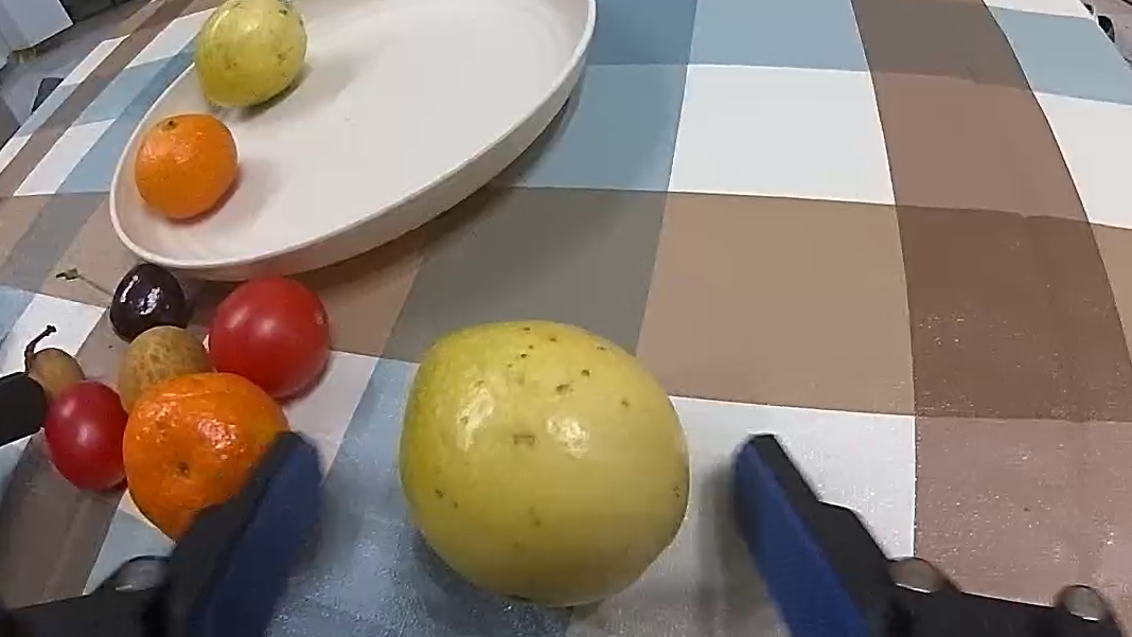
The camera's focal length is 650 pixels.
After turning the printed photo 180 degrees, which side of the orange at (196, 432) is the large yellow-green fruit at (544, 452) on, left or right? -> left
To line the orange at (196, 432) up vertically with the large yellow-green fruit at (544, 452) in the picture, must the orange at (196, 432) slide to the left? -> no
